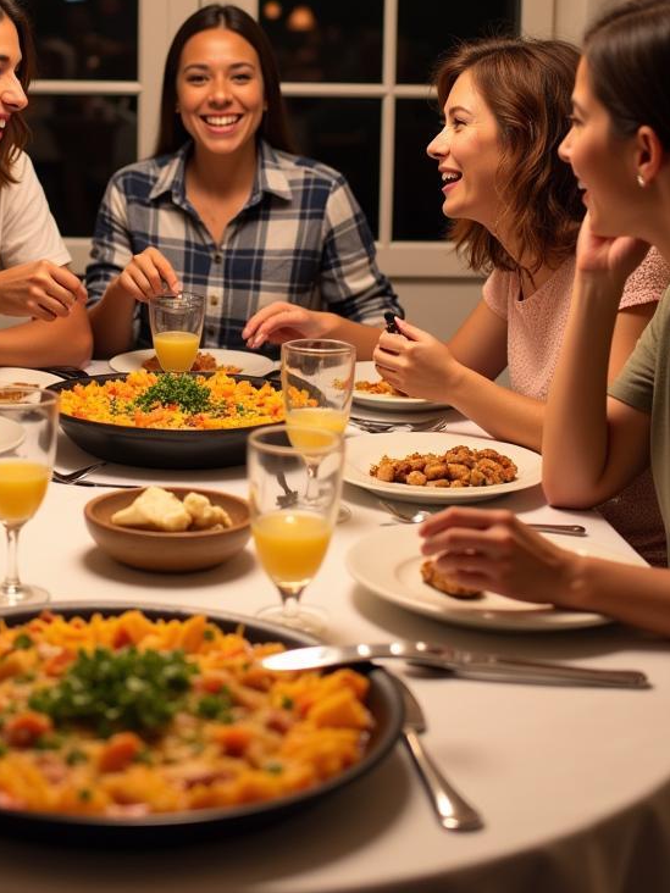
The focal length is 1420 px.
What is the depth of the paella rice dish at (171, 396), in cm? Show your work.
Opposite edges: (59, 396), (283, 405)
Actual size ≈ 31.0 cm
Size in the image = sqrt((283 - 59)^2 + (405 - 396)^2) = 224 px
Depth = focal length * actual size / size in the image = 1420 * 31.0 / 224 = 196.5 cm
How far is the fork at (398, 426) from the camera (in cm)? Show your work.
Opposite edges: (350, 425), (446, 425)
Actual size ≈ 14.3 cm
Size in the image = 446 - 350 = 96 px
Depth = focal length * actual size / size in the image = 1420 * 14.3 / 96 = 211.5 cm
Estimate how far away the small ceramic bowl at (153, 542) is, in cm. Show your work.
Opposite edges: (86, 526), (250, 526)
Actual size ≈ 16.4 cm
Size in the image = 250 - 86 = 164 px
Depth = focal length * actual size / size in the image = 1420 * 16.4 / 164 = 142.0 cm
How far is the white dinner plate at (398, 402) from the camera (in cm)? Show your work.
Opposite edges: (357, 363), (444, 411)
Actual size ≈ 15.2 cm
Size in the image = sqrt((444 - 357)^2 + (411 - 363)^2) = 99 px
Depth = focal length * actual size / size in the image = 1420 * 15.2 / 99 = 218.0 cm
